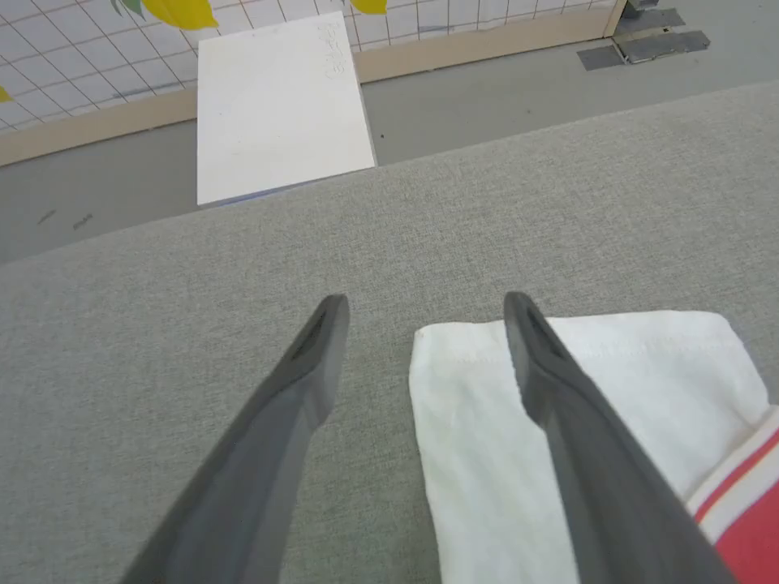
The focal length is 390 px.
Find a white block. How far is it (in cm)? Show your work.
Pixel: (281, 114)
Edges: (198, 124), (359, 89)
Span in pixels = sqrt((359 - 198)^2 + (124 - 89)^2) = 165 px
Real span ≈ 22.1 cm
Distance from the camera = focal length * real span / span in pixels = 390 * 22.1 / 165 = 52.2 cm
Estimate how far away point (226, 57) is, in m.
0.564
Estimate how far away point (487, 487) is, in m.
0.148
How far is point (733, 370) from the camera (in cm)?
15.8
